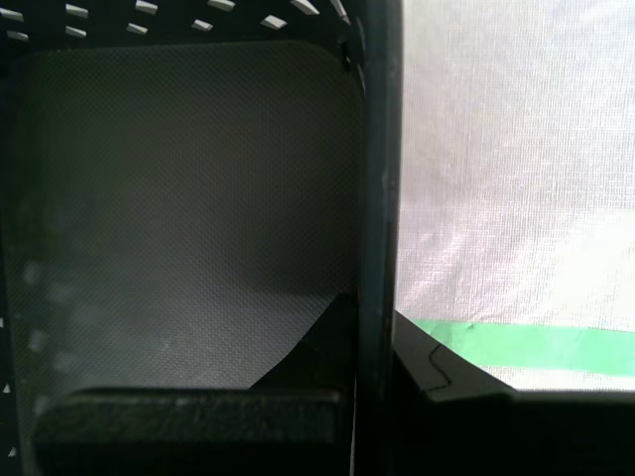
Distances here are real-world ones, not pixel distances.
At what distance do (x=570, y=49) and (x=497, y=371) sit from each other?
13.5 centimetres

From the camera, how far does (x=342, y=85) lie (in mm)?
145

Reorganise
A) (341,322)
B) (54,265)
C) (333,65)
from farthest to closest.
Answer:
(54,265) > (333,65) > (341,322)

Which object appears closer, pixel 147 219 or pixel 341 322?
pixel 341 322

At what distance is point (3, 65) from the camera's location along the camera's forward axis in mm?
159

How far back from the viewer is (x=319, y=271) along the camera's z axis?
0.155 metres

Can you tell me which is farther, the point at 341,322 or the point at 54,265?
the point at 54,265

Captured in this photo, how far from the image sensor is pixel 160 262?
163mm

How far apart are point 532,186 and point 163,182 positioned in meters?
0.153

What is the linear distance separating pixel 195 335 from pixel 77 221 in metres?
0.072

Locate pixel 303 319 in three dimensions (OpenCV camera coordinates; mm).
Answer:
(-8, 33, 158)

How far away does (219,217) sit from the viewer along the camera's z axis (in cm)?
15.7

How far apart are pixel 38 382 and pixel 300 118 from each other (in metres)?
0.174

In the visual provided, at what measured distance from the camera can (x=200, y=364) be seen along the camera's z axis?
0.548ft

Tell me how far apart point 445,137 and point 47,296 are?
0.624 ft

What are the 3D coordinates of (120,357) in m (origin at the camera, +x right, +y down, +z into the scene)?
(-0.092, 0.054, 0.172)

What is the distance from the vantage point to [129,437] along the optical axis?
35mm

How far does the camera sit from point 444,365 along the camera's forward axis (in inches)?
2.54

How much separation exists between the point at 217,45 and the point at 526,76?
123 millimetres

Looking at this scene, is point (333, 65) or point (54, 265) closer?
point (333, 65)

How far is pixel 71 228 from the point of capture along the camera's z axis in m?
0.167

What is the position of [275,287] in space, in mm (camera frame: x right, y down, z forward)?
(-20, 20, 158)

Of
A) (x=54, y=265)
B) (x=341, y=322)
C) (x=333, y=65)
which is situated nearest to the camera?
(x=341, y=322)
